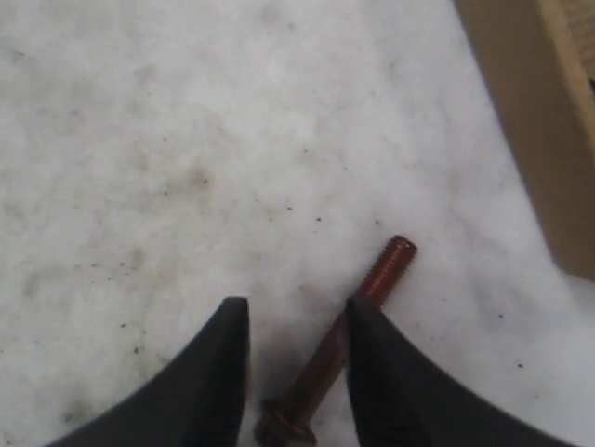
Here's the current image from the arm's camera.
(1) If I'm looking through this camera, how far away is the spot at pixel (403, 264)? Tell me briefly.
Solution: Looks like 14.0 centimetres.
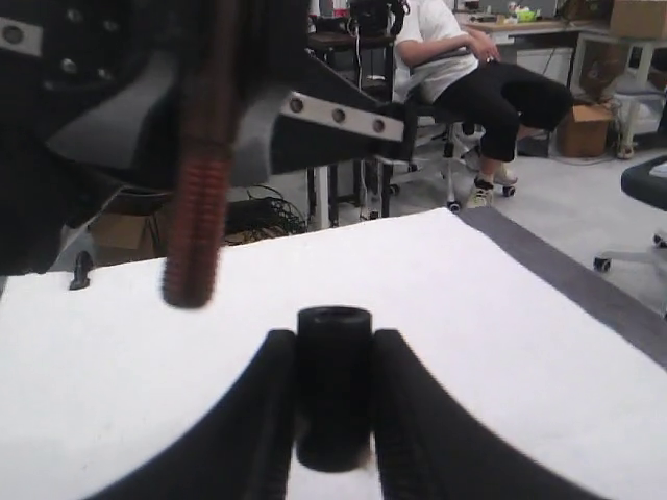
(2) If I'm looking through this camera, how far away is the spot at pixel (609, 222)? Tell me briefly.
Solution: Looks like 226.6 centimetres.
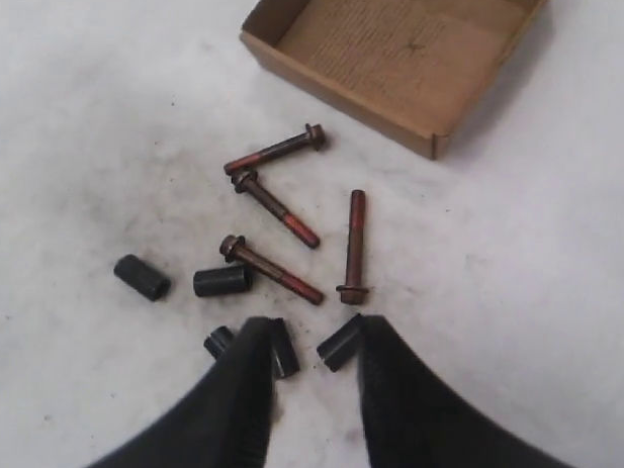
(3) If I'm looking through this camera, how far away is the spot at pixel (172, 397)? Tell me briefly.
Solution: Looks like 32.1 centimetres.
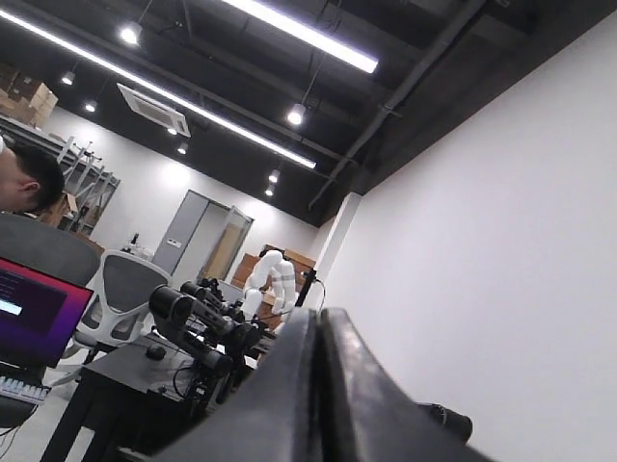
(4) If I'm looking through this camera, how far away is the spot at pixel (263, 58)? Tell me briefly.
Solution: Looks like 436.9 centimetres.
